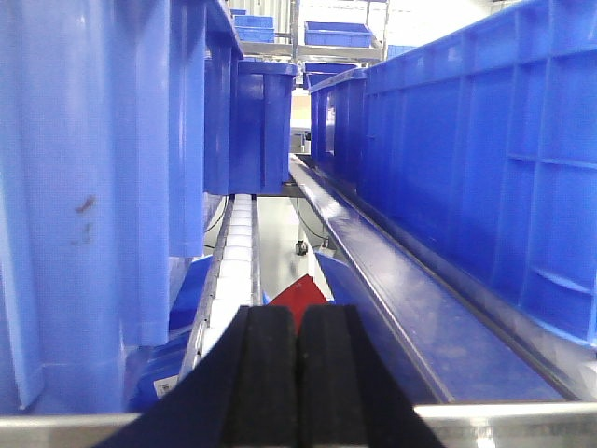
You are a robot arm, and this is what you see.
[request] Which object has the greater depth, the steel ledge seen at (392, 299) or the white roller track seen at (234, 262)?
[reply] the white roller track
[request] Is distance camera to the spot at (18, 400) smaller than 59 mm?
[reply] no
[request] Give me the range from the camera to the spot at (475, 351).
[reply] 253 mm
[request] In three-dimensional space, how far apart are the white roller track seen at (234, 262) and the steel ledge seen at (392, 299)?
[reply] 141 mm
[request] What depth does the camera see the spot at (244, 209) at?
[reply] 531 mm
